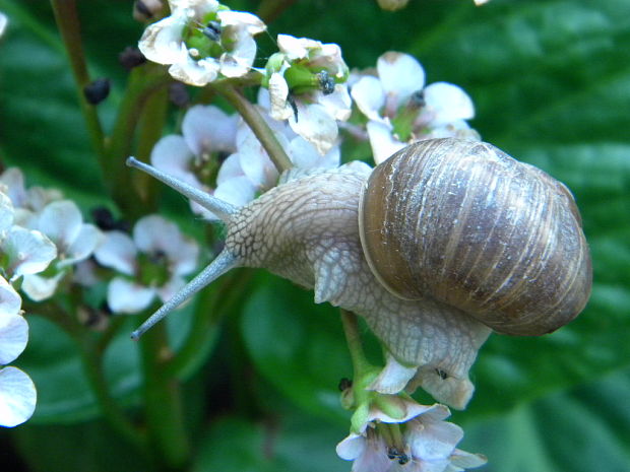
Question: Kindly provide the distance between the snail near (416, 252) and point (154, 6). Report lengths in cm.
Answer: 5.6 cm

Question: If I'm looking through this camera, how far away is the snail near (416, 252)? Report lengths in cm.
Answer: 18.9 cm

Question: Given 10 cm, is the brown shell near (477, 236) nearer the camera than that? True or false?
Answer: False

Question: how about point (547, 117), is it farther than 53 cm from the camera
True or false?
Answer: False

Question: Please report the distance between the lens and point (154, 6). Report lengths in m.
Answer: 0.195 m

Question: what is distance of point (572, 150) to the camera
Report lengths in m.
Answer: 0.252 m

